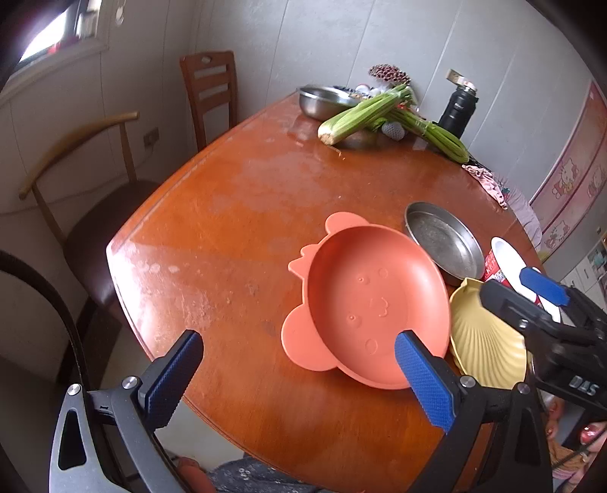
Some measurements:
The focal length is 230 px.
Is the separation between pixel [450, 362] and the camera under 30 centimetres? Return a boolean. True
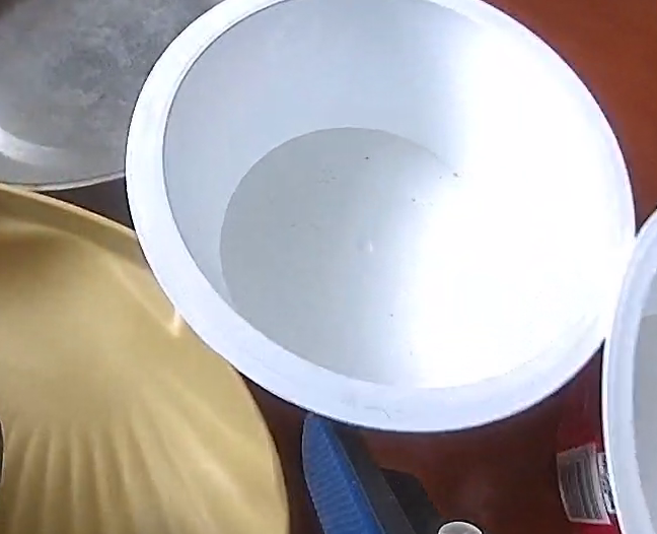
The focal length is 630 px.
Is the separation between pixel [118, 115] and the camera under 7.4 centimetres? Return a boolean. False
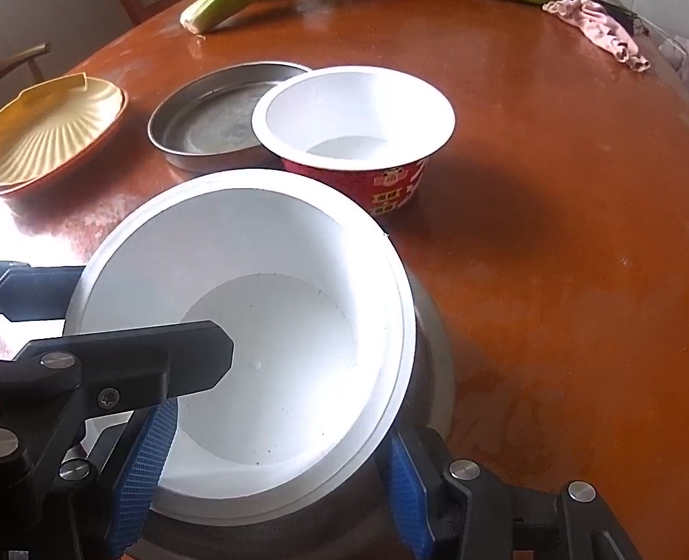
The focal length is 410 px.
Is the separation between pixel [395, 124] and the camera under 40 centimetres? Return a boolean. True
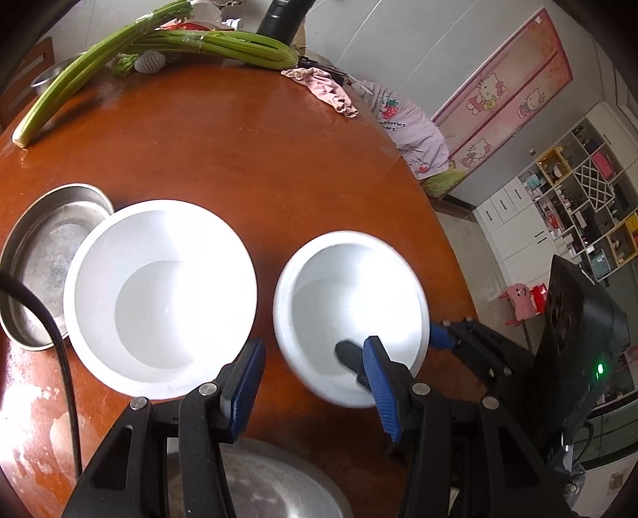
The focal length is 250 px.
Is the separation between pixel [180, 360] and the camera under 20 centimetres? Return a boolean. True
